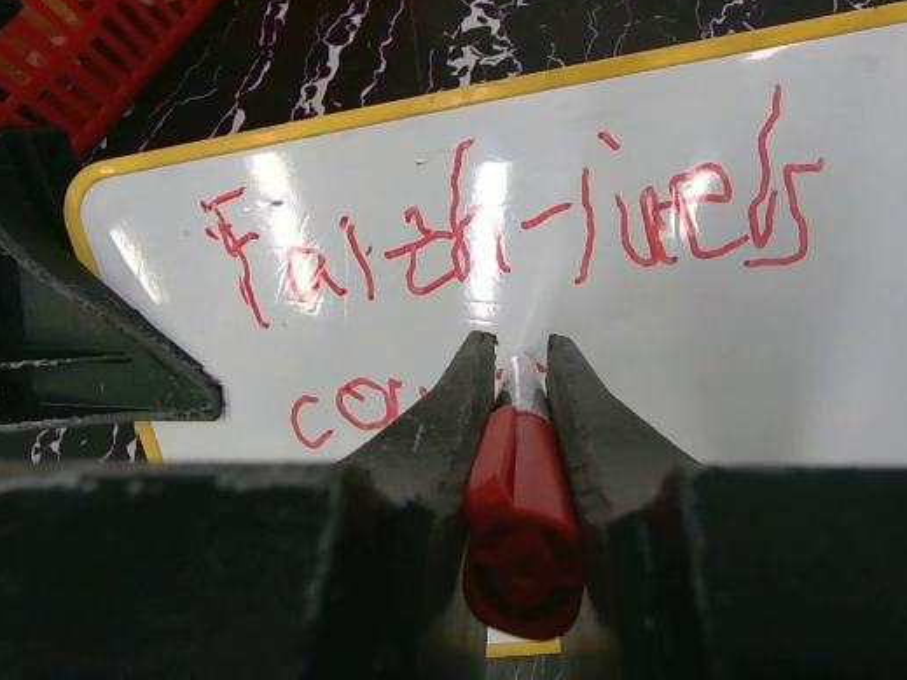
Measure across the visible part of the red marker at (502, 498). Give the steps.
Physical size ≈ 1.2 cm
Edges: (465, 498), (568, 498)
Size in pixels = 568 − 465 = 103 px
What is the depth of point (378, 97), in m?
0.439
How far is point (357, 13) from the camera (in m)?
0.479
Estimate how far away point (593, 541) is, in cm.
6.1
